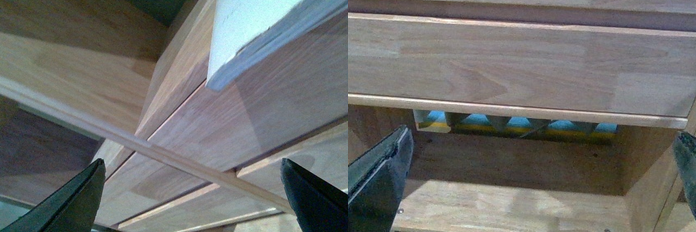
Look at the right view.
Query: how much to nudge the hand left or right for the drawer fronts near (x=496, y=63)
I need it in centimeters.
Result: left by 3.0 centimeters
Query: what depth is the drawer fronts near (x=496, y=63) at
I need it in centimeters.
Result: approx. 44.7 centimeters
